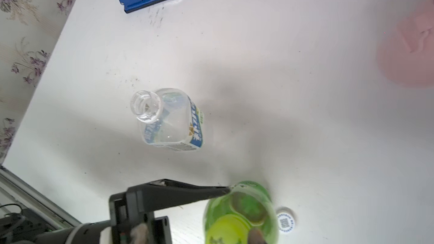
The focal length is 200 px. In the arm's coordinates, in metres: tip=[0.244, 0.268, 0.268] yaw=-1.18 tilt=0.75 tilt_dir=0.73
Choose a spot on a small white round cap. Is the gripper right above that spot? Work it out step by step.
Small white round cap: at (285, 222)
Spot straight below the gripper: (242, 195)
Error right in the picture ≈ 0.062 m
Error up in the picture ≈ -0.033 m
Picture right, in the arm's axes = (cos(yaw), sin(yaw)) = (cos(-1.18), sin(-1.18)) = (0.381, -0.925)
Picture up, in the arm's axes = (-sin(yaw), cos(yaw)) = (0.925, 0.381)
Move = error right × picture right + error up × picture up = 0.062 × (0.381, -0.925) + (-0.033) × (0.925, 0.381) = (-0.007, -0.070) m
Goal = tip + move = (0.244, 0.268) + (-0.007, -0.070) = (0.237, 0.198) m
Length of the move = √((-0.007)² + (-0.070)²) = 0.070 m
Lined up (within 0.02 m)? 0.070 ≥ 0.02, so no
